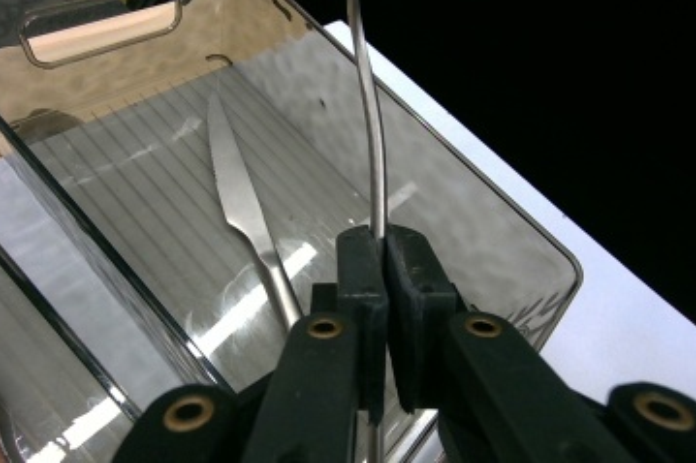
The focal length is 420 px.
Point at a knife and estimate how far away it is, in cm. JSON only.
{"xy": [235, 190], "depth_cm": 24.7}
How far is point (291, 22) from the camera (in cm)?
24.5
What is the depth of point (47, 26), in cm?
20.5
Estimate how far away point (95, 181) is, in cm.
22.5
